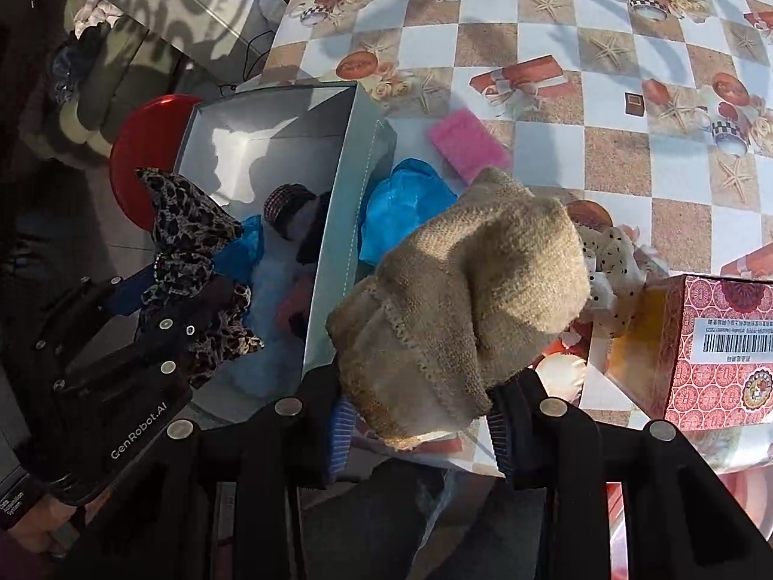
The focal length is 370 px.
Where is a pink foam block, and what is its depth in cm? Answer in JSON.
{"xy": [459, 136], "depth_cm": 31.8}
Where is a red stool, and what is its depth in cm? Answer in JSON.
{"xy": [153, 131], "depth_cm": 59.4}
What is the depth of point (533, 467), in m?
0.063
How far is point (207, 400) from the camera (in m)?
0.274
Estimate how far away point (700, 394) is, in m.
0.129
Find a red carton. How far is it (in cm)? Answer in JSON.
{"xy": [702, 352], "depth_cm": 13.1}
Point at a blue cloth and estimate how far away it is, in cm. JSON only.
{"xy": [412, 196], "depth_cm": 29.2}
